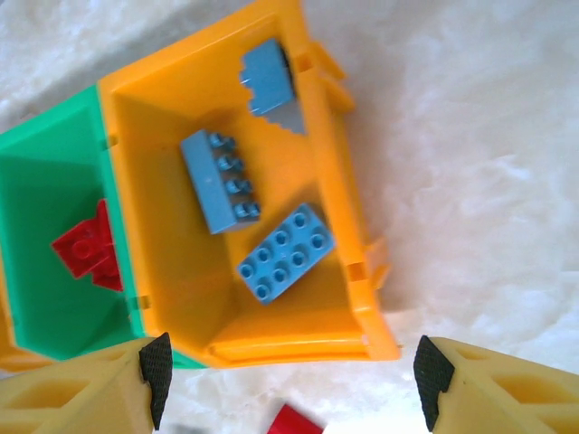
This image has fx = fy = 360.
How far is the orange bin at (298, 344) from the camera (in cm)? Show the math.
Real size: about 18.1 cm
Edges: (221, 21), (269, 363)
Size in the image = sqrt((269 - 221)^2 + (363 - 21)^2) = 345 px
Depth = focal length * real size / size in the image = 360 * 18.1 / 345 = 18.9 cm
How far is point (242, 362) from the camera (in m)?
0.21
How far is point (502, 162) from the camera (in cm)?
18.7
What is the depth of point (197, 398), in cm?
28.1
